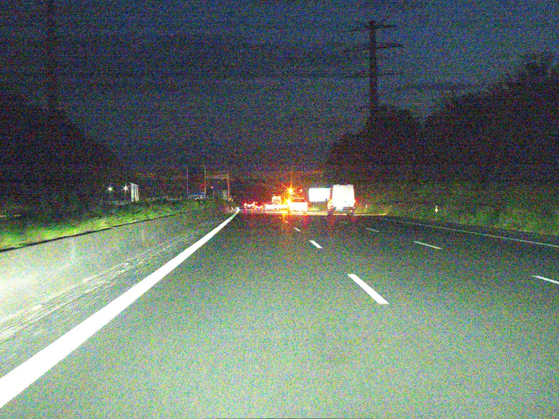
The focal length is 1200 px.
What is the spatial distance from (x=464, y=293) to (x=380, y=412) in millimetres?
10191

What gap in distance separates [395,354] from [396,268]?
13.4 m

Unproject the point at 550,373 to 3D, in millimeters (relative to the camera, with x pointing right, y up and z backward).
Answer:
(2364, -1420, -10443)

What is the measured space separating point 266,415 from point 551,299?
33.7ft

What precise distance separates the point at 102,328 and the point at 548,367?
17.5ft

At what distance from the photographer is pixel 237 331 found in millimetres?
13403

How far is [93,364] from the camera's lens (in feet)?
35.4

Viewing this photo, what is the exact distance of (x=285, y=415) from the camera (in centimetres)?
829

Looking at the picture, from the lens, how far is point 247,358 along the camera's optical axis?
11229 mm

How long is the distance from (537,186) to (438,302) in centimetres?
5468

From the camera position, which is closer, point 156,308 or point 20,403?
point 20,403

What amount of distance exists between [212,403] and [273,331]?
177 inches

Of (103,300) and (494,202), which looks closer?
(103,300)

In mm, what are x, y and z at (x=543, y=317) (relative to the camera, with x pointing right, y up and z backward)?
(3313, -1350, -15017)

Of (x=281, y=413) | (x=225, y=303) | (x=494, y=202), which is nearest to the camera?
(x=281, y=413)

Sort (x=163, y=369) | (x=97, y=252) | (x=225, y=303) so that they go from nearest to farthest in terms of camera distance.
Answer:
(x=163, y=369) < (x=225, y=303) < (x=97, y=252)

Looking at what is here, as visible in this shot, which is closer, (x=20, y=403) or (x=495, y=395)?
(x=20, y=403)

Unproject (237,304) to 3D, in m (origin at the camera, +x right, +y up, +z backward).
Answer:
(-0.58, -1.32, -16.65)

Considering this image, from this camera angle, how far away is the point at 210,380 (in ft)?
32.3

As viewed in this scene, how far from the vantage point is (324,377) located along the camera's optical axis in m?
10.1

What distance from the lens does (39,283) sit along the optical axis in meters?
16.5

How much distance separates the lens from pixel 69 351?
11698mm

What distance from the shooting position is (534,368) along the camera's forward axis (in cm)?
1065
